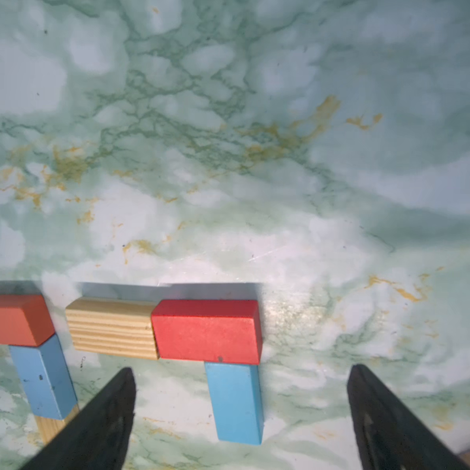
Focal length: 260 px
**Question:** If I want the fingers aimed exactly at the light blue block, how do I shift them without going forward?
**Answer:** left: 1 millimetre / down: 65 millimetres

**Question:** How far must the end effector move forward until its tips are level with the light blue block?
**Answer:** about 34 millimetres

